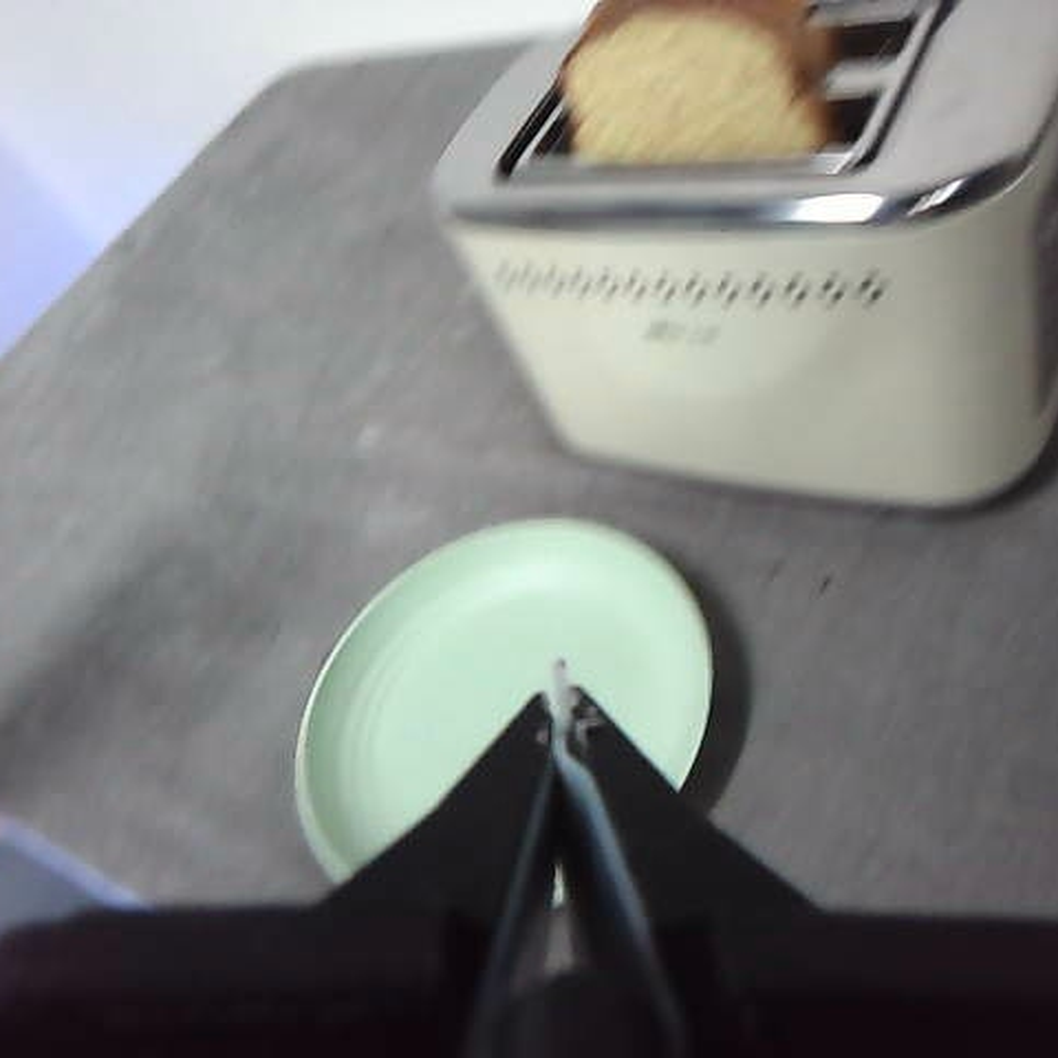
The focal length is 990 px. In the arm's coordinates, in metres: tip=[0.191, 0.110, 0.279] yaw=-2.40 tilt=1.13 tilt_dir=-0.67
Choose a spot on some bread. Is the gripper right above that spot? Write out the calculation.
Bread: pixel (679, 82)
Going straight down, the gripper lands: below the picture
Offset right in the picture ~ 0.025 m
Offset up in the picture ~ 0.297 m
Picture right, in the arm's axes = (cos(yaw), sin(yaw)) = (cos(-2.40), sin(-2.40)) = (-0.737, -0.675)
Picture up, in the arm's axes = (-sin(yaw), cos(yaw)) = (0.675, -0.737)
Move = offset right * picture right + offset up * picture up = 0.025 * (-0.737, -0.675) + 0.297 * (0.675, -0.737) = (0.182, -0.236) m
Target = tip + move = (0.191, 0.110) + (0.182, -0.236) = (0.373, -0.126) m
Distance to move = sqrt(0.182**2 + (-0.236)**2) = 0.298 m
Lined up (within 0.02 m)? 0.298 >= 0.02, so no
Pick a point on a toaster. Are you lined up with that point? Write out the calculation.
Toaster: pixel (836, 320)
Going straight down, the gripper lands: below the picture
Offset right in the picture ~ 0.064 m
Offset up in the picture ~ 0.229 m
Picture right, in the arm's axes = (cos(yaw), sin(yaw)) = (cos(-2.40), sin(-2.40)) = (-0.737, -0.675)
Picture up, in the arm's axes = (-sin(yaw), cos(yaw)) = (0.675, -0.737)
Move = offset right * picture right + offset up * picture up = 0.064 * (-0.737, -0.675) + 0.229 * (0.675, -0.737) = (0.107, -0.212) m
Target = tip + move = (0.191, 0.110) + (0.107, -0.212) = (0.298, -0.102) m
Distance to move = sqrt(0.107**2 + (-0.212)**2) = 0.237 m
Lined up (within 0.02 m)? 0.237 >= 0.02, so no
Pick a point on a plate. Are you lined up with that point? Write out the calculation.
Plate: pixel (428, 673)
Going straight down, the gripper lands: below the picture
Offset right in the picture ~ -0.152 m
Offset up in the picture ~ 0.203 m
Picture right, in the arm's axes = (cos(yaw), sin(yaw)) = (cos(-2.40), sin(-2.40)) = (-0.737, -0.675)
Picture up, in the arm's axes = (-sin(yaw), cos(yaw)) = (0.675, -0.737)
Move = offset right * picture right + offset up * picture up = -0.152 * (-0.737, -0.675) + 0.203 * (0.675, -0.737) = (0.249, -0.047) m
Target = tip + move = (0.191, 0.110) + (0.249, -0.047) = (0.440, 0.063) m
Distance to move = sqrt(0.249**2 + (-0.047)**2) = 0.253 m
Lined up (within 0.02 m)? 0.253 >= 0.02, so no
